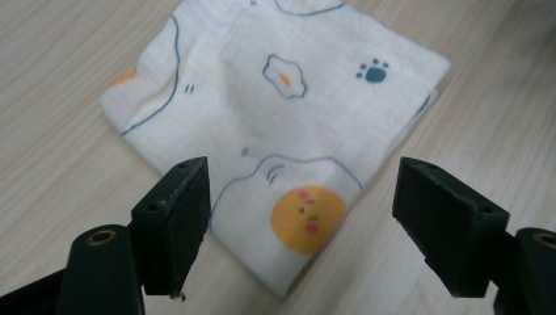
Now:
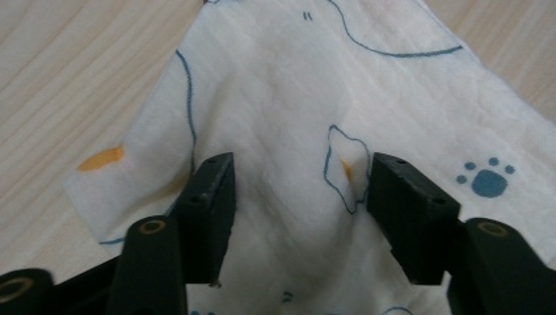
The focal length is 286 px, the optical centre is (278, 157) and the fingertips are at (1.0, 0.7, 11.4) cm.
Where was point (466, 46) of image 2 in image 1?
[349, 3]
